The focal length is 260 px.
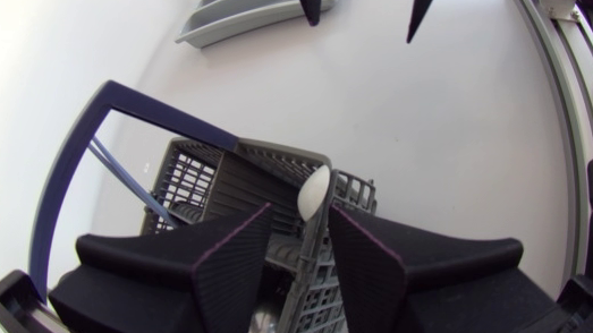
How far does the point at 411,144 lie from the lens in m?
0.220

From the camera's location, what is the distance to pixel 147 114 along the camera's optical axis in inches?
4.18

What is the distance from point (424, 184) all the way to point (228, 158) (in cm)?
16.2

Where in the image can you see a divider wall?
(312, 281)

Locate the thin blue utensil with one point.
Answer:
[128,179]

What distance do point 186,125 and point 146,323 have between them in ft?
0.363

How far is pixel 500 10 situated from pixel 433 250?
0.337 metres

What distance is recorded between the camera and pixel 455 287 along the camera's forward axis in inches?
1.55

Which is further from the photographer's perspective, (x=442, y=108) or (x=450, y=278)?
(x=442, y=108)

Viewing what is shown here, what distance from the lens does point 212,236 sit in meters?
0.064

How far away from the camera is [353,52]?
28.6 cm

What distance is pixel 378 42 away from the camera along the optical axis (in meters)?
0.272

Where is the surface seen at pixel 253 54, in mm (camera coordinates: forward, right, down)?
(381, -70, -178)

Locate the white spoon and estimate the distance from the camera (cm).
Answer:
(314, 194), 12.1 cm

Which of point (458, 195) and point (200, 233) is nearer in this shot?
point (200, 233)

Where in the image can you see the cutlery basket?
[192,179]

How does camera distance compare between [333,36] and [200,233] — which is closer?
[200,233]

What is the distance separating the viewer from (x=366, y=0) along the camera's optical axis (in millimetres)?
304

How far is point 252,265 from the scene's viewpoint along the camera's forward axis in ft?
0.283

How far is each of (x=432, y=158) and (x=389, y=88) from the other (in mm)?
88

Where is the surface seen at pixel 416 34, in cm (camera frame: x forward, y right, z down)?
(24.9, 14.2, -15.2)
